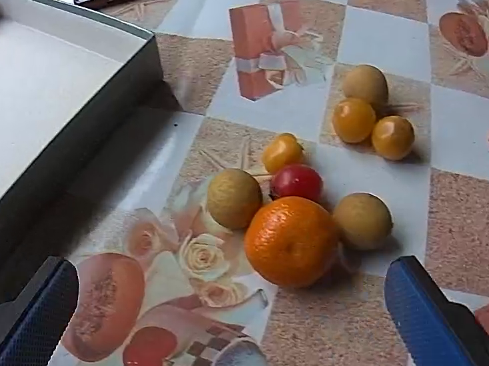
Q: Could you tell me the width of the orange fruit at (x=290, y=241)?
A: 4 cm.
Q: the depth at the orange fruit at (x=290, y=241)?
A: 15 cm.
